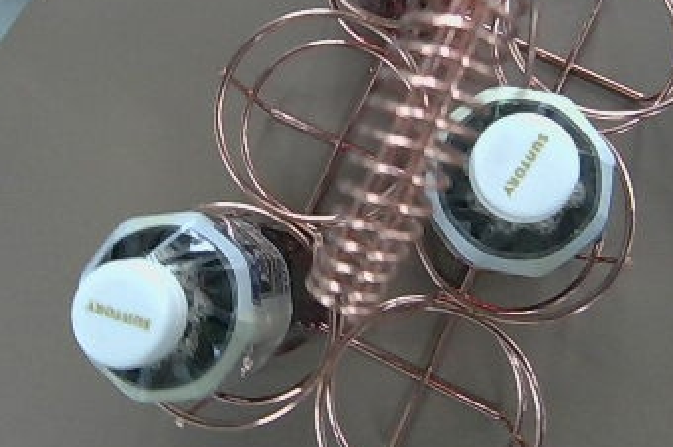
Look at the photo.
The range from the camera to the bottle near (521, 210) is 26 cm.
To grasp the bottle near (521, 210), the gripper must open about 5 cm.
